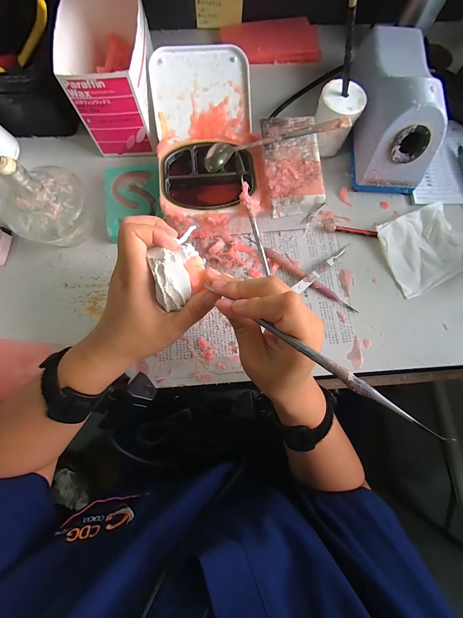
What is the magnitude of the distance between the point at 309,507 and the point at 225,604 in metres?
0.122

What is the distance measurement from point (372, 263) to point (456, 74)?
0.391 meters

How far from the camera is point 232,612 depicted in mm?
174

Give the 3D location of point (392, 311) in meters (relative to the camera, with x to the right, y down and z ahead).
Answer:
(0.210, 0.003, 0.324)

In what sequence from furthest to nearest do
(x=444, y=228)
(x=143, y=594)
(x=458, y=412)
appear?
(x=458, y=412)
(x=444, y=228)
(x=143, y=594)

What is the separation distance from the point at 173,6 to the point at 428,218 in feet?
1.738

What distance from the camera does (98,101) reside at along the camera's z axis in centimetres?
29.2

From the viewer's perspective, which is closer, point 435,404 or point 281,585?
point 281,585

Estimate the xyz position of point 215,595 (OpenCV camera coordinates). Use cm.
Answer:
(-1.1, 20.4, 17.7)

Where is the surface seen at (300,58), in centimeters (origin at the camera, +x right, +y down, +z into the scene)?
(11.6, -42.2, 41.7)

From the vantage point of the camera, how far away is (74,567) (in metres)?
0.205

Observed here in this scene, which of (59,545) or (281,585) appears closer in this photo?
(281,585)

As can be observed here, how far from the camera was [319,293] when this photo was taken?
32.5 centimetres

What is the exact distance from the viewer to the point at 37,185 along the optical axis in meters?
0.267

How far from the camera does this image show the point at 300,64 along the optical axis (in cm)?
42.2

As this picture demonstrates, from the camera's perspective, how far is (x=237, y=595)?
180mm

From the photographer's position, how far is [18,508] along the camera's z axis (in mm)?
238

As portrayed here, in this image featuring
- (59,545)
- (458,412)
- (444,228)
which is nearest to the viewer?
(59,545)

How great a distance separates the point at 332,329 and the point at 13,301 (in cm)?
40.3

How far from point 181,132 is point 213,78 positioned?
7.7 cm

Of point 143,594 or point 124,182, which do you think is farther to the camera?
point 124,182

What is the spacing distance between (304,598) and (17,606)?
20.6cm

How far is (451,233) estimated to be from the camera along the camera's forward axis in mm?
335
